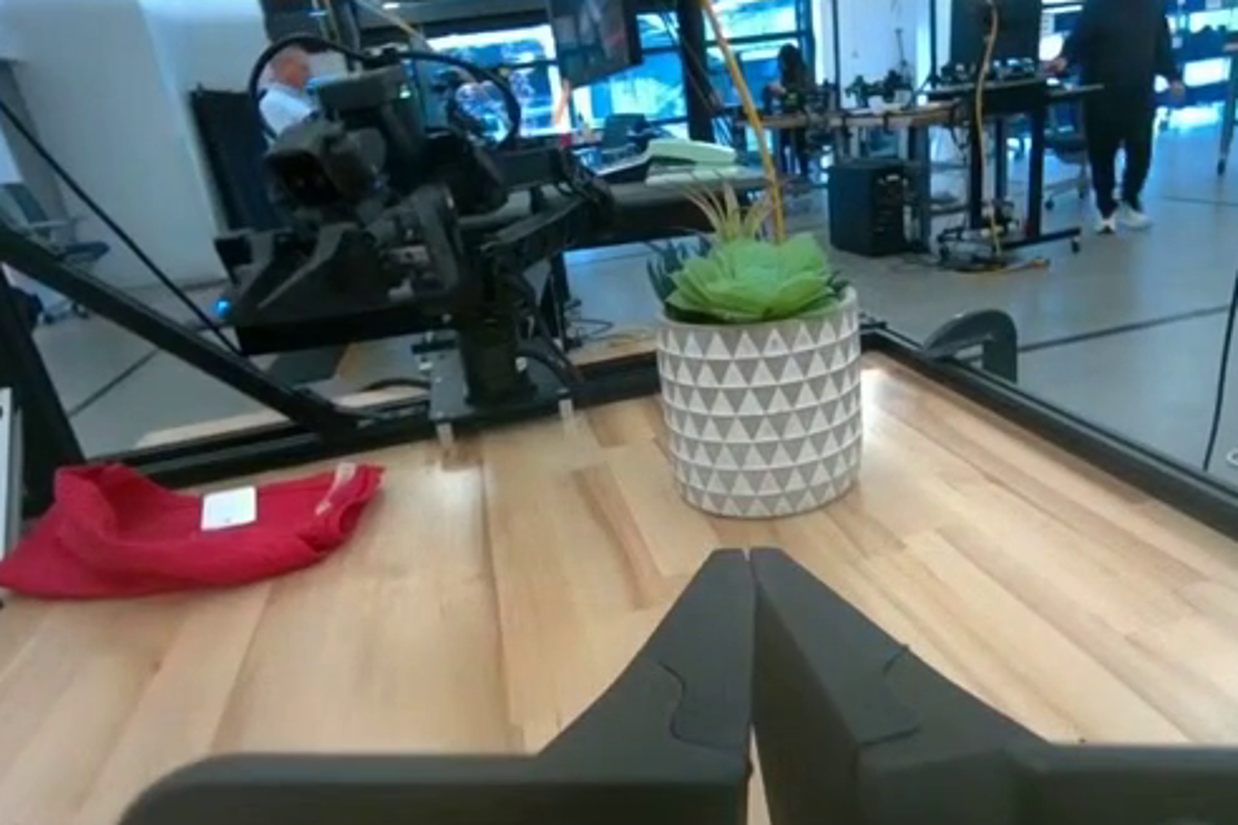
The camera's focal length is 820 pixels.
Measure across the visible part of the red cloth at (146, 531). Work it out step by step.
Real span ≈ 22.2 cm
Edge pixels: (31, 531), (351, 531)
Span in pixels = 351 − 31 = 320 px
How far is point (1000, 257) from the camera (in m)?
4.380
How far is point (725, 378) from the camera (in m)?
0.482
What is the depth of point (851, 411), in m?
0.508
